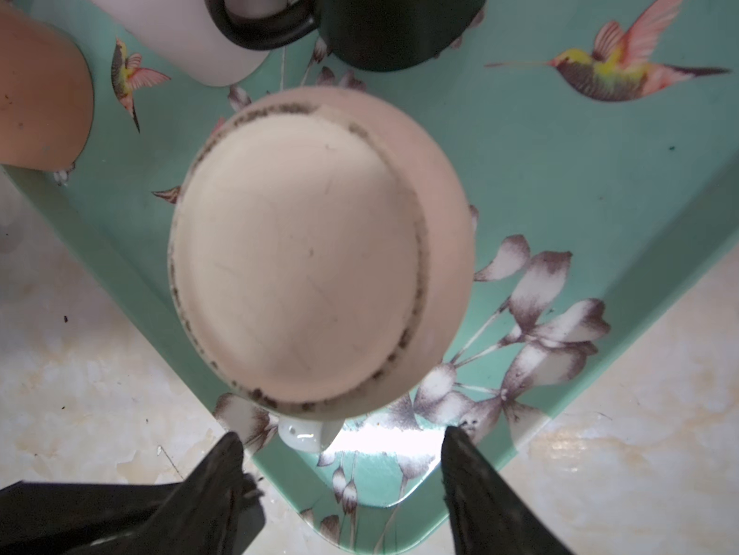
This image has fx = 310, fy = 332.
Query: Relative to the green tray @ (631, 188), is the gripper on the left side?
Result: yep
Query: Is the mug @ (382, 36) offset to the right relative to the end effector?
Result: yep
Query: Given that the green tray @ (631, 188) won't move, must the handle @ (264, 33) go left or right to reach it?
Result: right
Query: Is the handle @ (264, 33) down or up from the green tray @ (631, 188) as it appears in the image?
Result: up
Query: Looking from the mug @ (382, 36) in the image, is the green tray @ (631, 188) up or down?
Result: down
